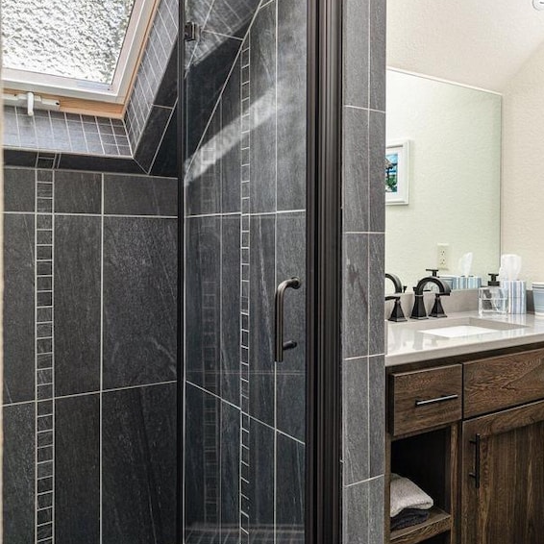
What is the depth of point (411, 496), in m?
1.727
